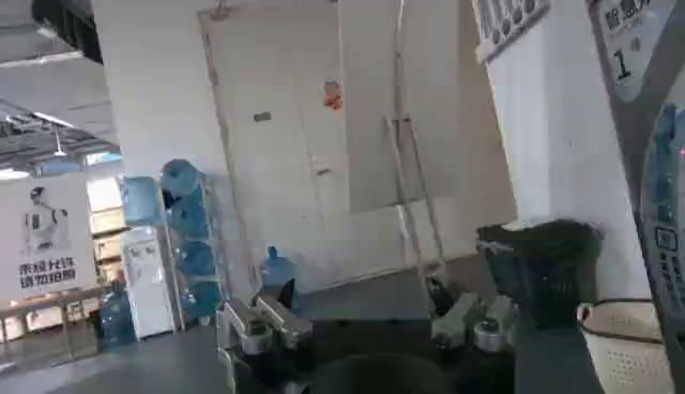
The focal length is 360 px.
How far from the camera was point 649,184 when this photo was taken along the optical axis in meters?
0.38

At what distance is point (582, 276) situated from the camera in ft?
5.53

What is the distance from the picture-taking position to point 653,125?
0.36 m

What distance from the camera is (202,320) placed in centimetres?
317.2

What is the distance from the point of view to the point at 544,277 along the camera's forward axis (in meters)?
1.65

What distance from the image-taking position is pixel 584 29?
4.925 ft

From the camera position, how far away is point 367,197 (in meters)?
1.57

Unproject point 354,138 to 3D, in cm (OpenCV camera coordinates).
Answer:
(3.4, -27.9, 151.9)

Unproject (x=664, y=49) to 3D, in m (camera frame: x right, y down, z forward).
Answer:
(0.296, -0.144, 0.328)

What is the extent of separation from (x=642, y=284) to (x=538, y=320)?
43.9cm

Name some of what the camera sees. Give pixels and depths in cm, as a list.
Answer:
- dryer [665,202]: 36.9 cm

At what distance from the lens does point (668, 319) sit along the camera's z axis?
39.8 cm
